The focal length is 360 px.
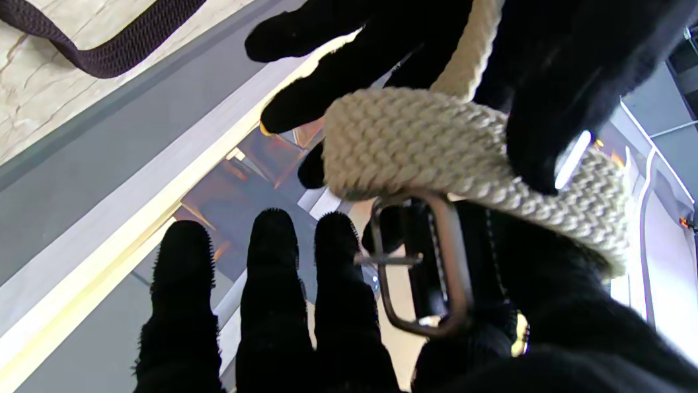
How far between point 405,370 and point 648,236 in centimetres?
76.2

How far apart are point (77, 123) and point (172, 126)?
0.093 metres

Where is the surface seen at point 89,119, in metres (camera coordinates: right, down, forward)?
(-0.281, -0.083, 0.380)

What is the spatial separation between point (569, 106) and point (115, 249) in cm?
39.0

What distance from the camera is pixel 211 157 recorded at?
0.423 metres

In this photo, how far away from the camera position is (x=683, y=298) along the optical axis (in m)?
0.829

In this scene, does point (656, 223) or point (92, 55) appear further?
point (656, 223)

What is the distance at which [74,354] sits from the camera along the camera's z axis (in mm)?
306

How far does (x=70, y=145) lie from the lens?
36.2 cm

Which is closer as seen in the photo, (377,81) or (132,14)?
(377,81)

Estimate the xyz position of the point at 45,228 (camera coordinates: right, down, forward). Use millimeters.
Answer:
(-283, 30, 328)

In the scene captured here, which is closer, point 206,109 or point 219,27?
point 206,109

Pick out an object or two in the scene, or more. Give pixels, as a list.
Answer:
- buckle [422,267]

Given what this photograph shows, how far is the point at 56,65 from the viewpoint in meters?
0.280

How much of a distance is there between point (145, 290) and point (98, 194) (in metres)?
0.110

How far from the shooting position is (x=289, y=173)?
45.9 centimetres

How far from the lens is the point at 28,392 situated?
28.5 centimetres

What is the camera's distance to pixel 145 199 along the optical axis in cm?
37.4
